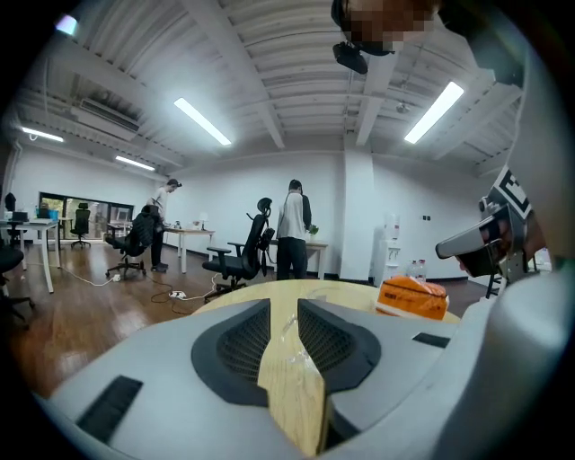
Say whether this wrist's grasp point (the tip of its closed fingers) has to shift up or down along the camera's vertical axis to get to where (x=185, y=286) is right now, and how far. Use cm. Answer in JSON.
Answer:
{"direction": "down", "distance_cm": 75.1}

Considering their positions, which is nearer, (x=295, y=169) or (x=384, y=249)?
(x=384, y=249)

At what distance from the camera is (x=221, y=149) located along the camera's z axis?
3113 millimetres

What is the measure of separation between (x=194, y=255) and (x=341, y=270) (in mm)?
3665

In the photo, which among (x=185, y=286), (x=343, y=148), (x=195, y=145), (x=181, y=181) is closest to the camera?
(x=185, y=286)

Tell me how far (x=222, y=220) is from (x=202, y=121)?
7.176 feet

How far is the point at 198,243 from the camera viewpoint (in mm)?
3434

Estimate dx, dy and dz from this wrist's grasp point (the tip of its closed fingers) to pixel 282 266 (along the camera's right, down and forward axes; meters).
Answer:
(-0.062, 0.382, 1.458)

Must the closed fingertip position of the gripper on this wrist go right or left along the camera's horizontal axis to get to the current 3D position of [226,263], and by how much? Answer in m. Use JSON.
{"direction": "left", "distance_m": 0.621}

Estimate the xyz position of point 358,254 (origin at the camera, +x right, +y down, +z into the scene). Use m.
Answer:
(1.306, 0.467, 2.326)

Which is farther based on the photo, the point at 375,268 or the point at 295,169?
the point at 295,169

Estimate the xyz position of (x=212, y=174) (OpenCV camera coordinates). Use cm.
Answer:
(-201.3, -147.9, 326.2)

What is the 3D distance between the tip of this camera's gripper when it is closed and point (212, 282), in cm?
224.0

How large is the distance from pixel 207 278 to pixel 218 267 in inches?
43.70

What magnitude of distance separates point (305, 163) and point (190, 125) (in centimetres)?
269.9

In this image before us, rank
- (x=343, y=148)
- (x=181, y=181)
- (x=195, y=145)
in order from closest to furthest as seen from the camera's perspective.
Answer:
1. (x=343, y=148)
2. (x=195, y=145)
3. (x=181, y=181)

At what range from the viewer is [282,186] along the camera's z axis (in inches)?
111.20

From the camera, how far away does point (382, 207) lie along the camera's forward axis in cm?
237.4

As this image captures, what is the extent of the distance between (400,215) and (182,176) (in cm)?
592.2

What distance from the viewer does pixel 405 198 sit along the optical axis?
7.382 feet

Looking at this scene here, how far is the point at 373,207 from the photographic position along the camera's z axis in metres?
2.27

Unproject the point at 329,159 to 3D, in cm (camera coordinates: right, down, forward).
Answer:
(88.0, -146.8, 260.0)

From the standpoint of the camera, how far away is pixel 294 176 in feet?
9.08

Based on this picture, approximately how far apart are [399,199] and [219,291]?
3.48 m

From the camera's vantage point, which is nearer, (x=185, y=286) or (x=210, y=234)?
(x=185, y=286)

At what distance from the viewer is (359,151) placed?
90.40 inches

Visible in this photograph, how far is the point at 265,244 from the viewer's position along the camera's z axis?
1430 millimetres
